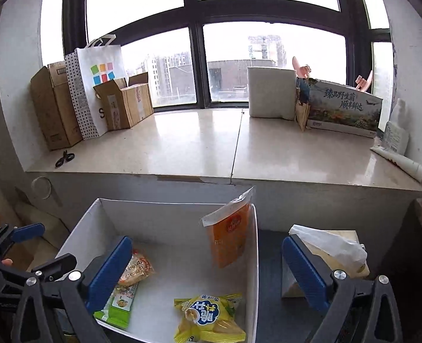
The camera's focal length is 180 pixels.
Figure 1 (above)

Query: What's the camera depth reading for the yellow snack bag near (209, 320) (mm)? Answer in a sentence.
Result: I'd say 166 mm.
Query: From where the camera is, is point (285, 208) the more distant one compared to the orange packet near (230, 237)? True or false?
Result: True
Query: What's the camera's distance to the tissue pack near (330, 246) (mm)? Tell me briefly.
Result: Close to 185 mm.
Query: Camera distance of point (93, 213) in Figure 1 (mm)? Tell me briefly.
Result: About 284 mm from the camera.
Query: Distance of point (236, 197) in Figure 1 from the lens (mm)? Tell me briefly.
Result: Approximately 323 mm.
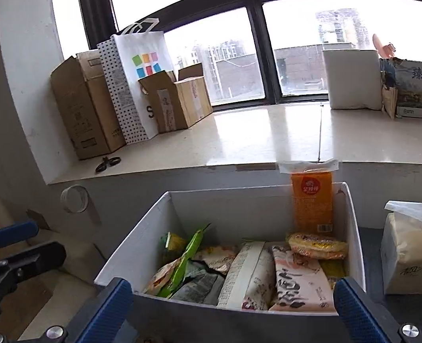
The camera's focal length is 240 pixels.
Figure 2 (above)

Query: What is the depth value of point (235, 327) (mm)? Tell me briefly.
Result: 185 mm from the camera.
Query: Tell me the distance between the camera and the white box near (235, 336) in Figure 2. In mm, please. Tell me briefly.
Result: 195 mm or so.
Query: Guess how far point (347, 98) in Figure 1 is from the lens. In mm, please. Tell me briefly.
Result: Looks like 420 mm.
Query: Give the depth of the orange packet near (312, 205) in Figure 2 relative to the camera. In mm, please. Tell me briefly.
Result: Roughly 312 mm from the viewpoint.
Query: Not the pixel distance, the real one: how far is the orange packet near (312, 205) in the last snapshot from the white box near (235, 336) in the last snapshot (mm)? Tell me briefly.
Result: ~201 mm
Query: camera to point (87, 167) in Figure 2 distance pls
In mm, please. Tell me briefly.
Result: 769 mm, roughly.
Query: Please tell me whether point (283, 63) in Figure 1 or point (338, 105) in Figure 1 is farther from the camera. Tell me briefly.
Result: Probably point (283, 63) in Figure 1.
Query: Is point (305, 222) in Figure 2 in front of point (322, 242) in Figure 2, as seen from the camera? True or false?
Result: False
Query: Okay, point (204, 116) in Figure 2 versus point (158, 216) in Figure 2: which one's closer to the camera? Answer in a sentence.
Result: It looks like point (158, 216) in Figure 2 is nearer.
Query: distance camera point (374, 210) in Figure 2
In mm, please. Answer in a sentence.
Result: That's 341 mm.
